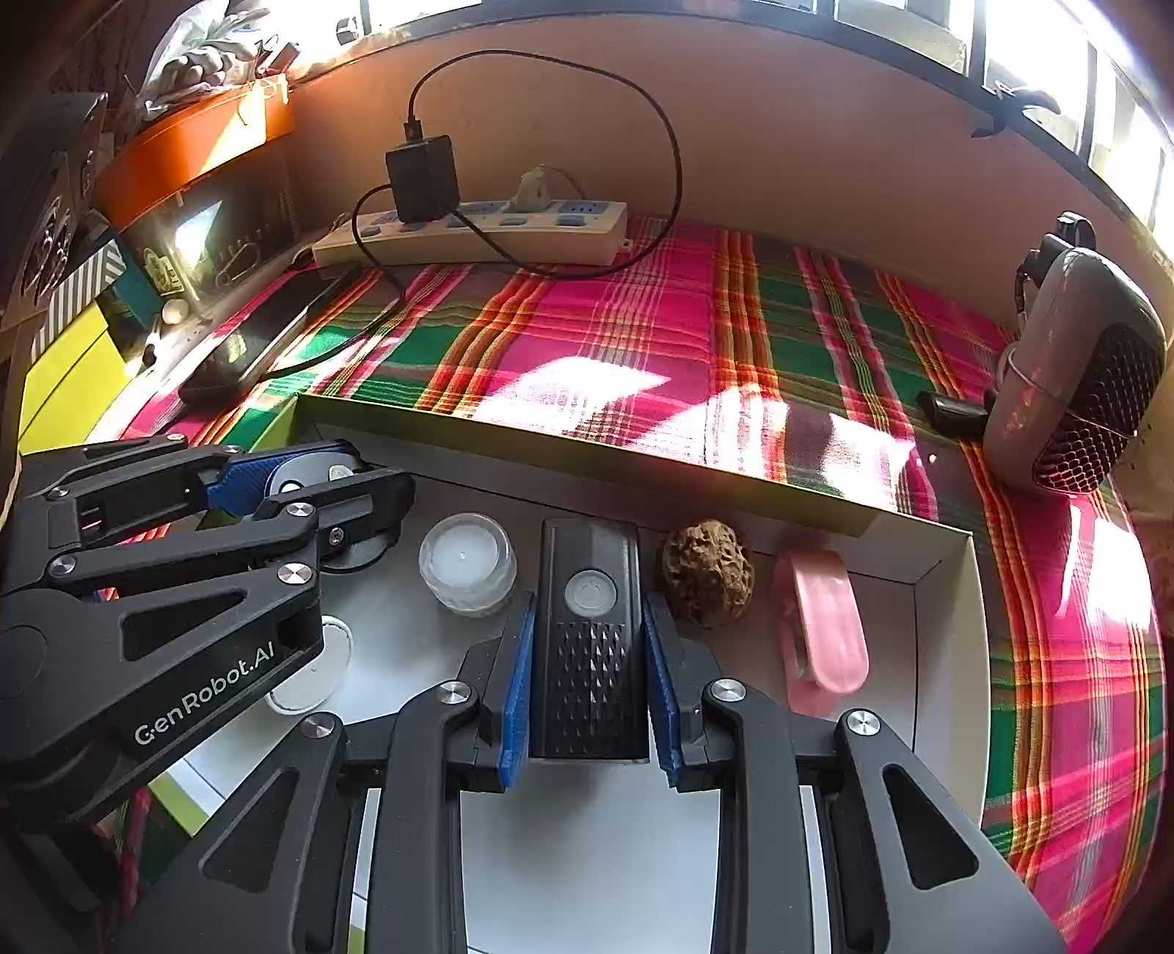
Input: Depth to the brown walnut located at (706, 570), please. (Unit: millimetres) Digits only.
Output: 110
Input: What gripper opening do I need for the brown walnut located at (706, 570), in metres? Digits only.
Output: 0.024
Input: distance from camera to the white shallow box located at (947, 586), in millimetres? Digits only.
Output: 107
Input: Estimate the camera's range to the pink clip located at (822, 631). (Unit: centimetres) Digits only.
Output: 10.0
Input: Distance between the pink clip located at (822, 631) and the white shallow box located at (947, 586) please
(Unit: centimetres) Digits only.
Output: 5.5
